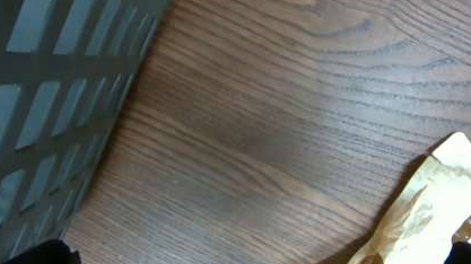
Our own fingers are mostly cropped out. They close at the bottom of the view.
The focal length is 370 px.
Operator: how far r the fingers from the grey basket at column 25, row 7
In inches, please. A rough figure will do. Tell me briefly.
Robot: Around 3 inches to the grey basket.
